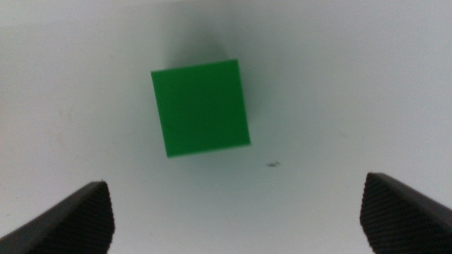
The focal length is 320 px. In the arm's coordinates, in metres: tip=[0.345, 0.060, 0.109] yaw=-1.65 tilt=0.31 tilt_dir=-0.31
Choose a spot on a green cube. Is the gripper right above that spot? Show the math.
Green cube: pixel (198, 90)
Where the gripper would land: (222, 165)
Gap right in the image ≈ -0.016 m
Gap up in the image ≈ 0.050 m
Image right, in the arm's axes = (cos(yaw), sin(yaw)) = (cos(-1.65), sin(-1.65)) = (-0.079, -0.997)
Image up, in the arm's axes = (-sin(yaw), cos(yaw)) = (0.997, -0.079)
Move = gap right × image right + gap up × image up = -0.016 × (-0.079, -0.997) + 0.050 × (0.997, -0.079) = (0.051, 0.012) m
Target = tip + move = (0.345, 0.060) + (0.051, 0.012) = (0.396, 0.072) m
Distance to move = √(0.051² + 0.012²) = 0.052 m
Lined up (within 0.02 m)? 0.052 ≥ 0.02, so no
